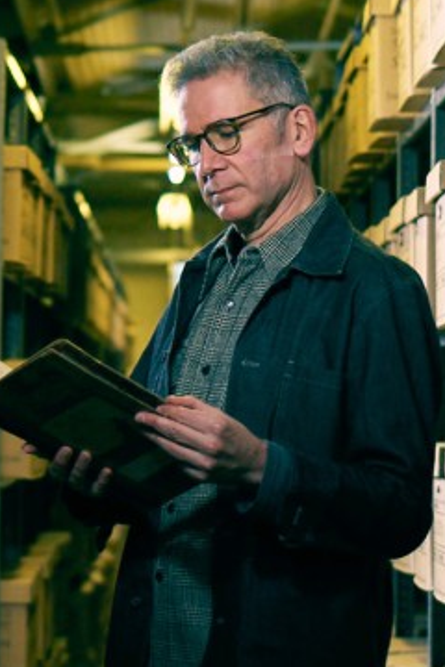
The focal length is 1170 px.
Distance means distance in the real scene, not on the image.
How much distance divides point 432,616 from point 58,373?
6.83ft

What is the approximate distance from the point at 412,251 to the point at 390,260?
1.50 meters

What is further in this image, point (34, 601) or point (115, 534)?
point (115, 534)

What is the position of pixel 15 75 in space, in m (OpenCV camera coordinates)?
(-0.73, -0.91, 4.16)

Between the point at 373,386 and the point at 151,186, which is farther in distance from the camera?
the point at 151,186

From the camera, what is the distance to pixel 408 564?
3542mm

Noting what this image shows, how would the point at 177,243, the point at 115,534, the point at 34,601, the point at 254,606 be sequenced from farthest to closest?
the point at 177,243 → the point at 115,534 → the point at 34,601 → the point at 254,606

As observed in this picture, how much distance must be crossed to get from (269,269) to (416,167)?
2.03m

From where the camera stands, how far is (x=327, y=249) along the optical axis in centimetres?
204

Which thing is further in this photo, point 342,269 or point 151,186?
point 151,186

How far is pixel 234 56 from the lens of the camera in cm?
214

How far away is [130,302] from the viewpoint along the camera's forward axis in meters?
16.4

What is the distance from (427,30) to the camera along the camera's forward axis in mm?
3232

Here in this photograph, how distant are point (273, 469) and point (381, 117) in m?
2.27

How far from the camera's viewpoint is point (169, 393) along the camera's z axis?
2165 millimetres

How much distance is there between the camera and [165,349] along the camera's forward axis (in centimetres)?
224

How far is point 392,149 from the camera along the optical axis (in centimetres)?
427

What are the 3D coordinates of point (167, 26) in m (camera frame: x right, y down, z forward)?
(-0.42, -2.32, 9.03)

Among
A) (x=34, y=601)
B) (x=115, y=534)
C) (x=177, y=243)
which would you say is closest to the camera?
(x=34, y=601)

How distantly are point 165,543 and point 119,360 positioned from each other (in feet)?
37.3

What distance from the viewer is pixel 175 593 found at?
199cm

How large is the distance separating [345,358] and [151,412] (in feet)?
1.22

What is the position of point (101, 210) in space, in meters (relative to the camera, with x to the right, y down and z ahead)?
(-1.52, -1.54, 14.69)
